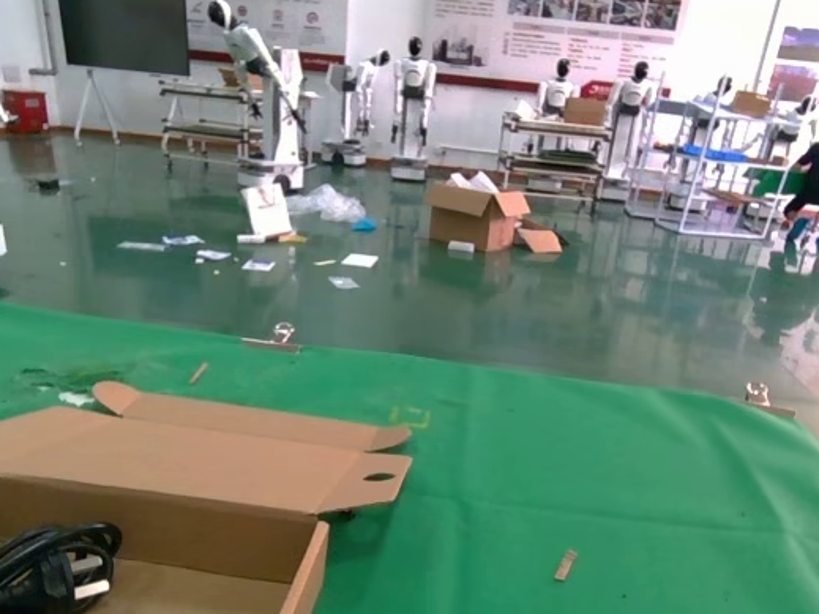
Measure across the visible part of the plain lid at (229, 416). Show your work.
Actual size: about 28.9 cm
Edges: (95, 396), (401, 443)
Apparent size = sqrt((401 - 95)^2 + (443 - 396)^2) = 310 px
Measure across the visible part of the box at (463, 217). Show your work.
Actual size: about 55.6 cm
Edges: (431, 214), (514, 223)
Apparent size = sqrt((514 - 431)^2 + (223 - 214)^2) = 83 px
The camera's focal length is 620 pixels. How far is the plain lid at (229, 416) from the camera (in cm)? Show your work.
Distance = focal length * actual size / apparent size = 620 * 28.9 / 310 = 57.8 cm
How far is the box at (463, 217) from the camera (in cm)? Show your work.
Distance = focal length * actual size / apparent size = 620 * 55.6 / 83 = 415.3 cm
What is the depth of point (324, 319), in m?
2.896
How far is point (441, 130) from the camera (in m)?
5.803
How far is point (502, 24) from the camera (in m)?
5.464
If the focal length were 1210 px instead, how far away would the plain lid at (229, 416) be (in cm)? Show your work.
Distance = focal length * actual size / apparent size = 1210 * 28.9 / 310 = 112.8 cm
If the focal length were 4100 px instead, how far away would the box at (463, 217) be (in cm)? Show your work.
Distance = focal length * actual size / apparent size = 4100 * 55.6 / 83 = 2746.5 cm
